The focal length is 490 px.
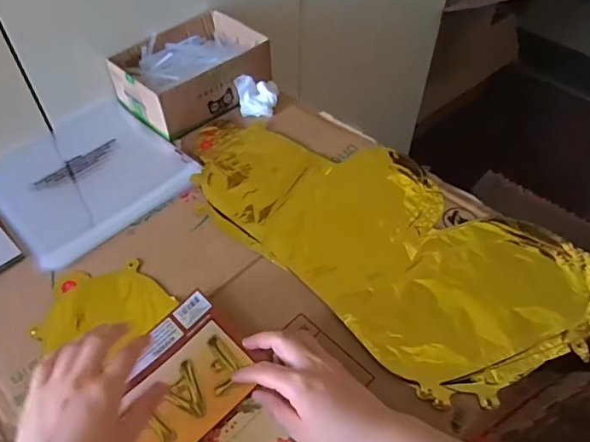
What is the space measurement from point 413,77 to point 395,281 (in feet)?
3.272

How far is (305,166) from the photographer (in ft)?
1.944

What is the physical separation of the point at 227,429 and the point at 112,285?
0.191m

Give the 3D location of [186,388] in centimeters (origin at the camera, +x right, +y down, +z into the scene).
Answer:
(-9.5, 14.7, 42.2)

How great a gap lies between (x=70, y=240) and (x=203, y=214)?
14.9 cm

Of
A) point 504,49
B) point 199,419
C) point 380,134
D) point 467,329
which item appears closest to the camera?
point 199,419

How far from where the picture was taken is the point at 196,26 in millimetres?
723

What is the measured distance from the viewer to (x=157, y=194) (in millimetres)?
574

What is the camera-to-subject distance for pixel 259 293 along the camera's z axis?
19.09 inches

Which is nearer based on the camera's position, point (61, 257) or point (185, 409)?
point (185, 409)

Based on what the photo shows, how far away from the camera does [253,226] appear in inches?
21.17

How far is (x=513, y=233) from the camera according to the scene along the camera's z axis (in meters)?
0.540

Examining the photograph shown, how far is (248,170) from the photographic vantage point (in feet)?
1.955

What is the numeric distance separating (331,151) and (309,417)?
0.344m

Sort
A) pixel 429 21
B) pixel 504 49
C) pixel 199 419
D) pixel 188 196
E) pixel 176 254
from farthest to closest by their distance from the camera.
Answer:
pixel 504 49, pixel 429 21, pixel 188 196, pixel 176 254, pixel 199 419

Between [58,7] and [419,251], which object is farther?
[58,7]

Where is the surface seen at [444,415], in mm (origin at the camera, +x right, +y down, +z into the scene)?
(125, 163, 418)

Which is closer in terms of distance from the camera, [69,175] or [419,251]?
[419,251]

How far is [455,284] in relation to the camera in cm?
49.5

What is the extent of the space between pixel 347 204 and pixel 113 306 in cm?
27.5

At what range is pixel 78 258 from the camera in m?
0.517

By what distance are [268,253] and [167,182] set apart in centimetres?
16.5

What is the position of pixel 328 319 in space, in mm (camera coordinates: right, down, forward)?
(32, 94, 469)
